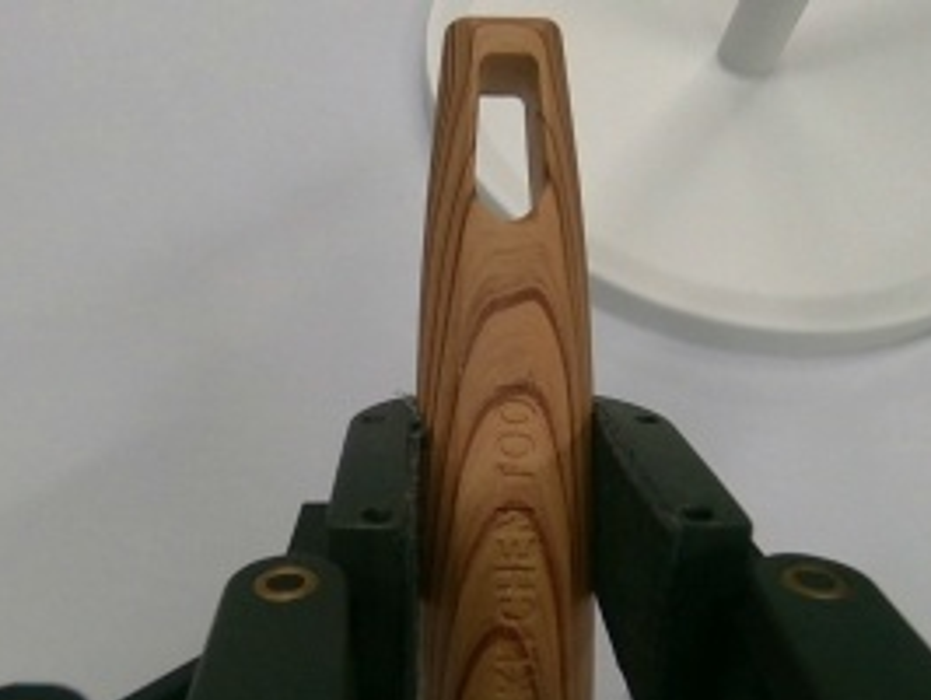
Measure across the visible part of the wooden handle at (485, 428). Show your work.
True size ≈ 2.0 cm
Endpoints: (428, 428), (586, 428)
Size in pixels = 586 − 428 = 158 px
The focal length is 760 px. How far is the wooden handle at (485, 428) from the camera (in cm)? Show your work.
Distance = focal length × true size / size in pixels = 760 × 2.0 / 158 = 9.6 cm
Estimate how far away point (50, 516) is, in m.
0.19
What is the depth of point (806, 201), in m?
0.23
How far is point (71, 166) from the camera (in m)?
0.23
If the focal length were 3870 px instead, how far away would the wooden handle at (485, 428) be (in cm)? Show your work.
Distance = focal length × true size / size in pixels = 3870 × 2.0 / 158 = 49.0 cm
